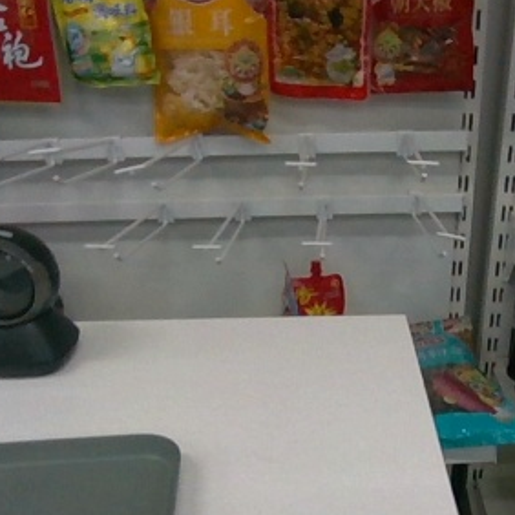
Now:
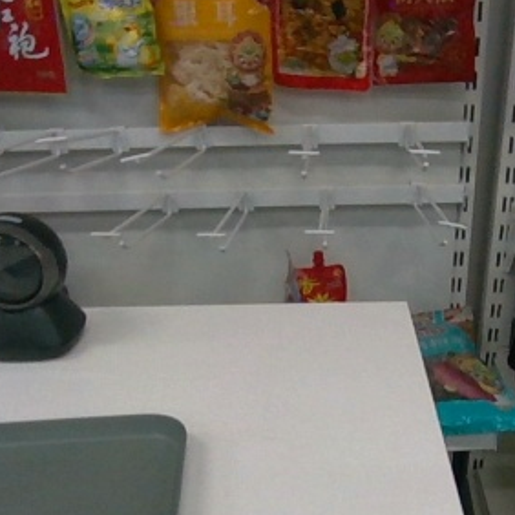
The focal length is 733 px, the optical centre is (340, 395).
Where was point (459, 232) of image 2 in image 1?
[457, 243]
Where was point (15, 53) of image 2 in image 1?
[9, 63]
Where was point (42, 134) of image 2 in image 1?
[37, 144]
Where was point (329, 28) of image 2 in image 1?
[326, 37]
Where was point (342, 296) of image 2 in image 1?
[340, 307]
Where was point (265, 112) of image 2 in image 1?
[262, 121]
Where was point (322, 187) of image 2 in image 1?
[319, 196]
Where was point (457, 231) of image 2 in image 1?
[456, 241]
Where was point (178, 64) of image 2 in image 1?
[173, 74]
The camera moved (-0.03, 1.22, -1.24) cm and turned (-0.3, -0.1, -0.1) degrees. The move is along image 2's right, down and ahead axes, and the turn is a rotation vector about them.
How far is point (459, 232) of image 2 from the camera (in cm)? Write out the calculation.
Same point in image 1: (457, 243)
Lens distortion: small
Without the rotation = (457, 243) rotated by (0.3, 0.1, 0.1) degrees = (459, 239)
Disparity in y = 239 - 232 = 7 px, too small to triangulate
Depth ≈ 125.5 cm
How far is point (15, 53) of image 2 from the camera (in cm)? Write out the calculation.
Same point in image 1: (9, 63)
Lens distortion: small
Without the rotation = (9, 63) rotated by (0.3, 0.1, 0.1) degrees = (10, 58)
Disparity in x = 10 - 15 = -5 px, too small to triangulate
Depth ≈ 105.0 cm
